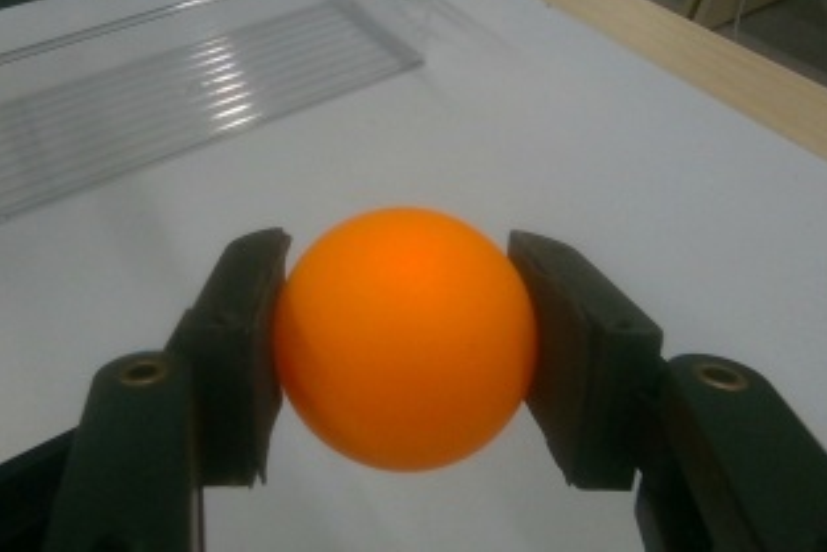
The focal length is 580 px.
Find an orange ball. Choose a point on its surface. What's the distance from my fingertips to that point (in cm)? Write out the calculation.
Where the fingertips would meet: pixel (387, 268), depth ~ 11.2 cm
Orange ball: pixel (402, 320), depth ~ 7.1 cm
Forward = object depth - fingertip depth = 7.1 - 11.2 = -4.1 cm
Right of the fingertips ~ -0.1 cm
Down from the fingertips ~ 0.4 cm
Straight-line distance = sqrt(forward**2 + right**2 + down**2) = sqrt((-4.1)**2 + (-0.1)**2 + 0.4**2) = 4.1 cm
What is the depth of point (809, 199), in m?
0.258
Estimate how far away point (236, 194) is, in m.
0.267
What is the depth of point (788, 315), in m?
0.219
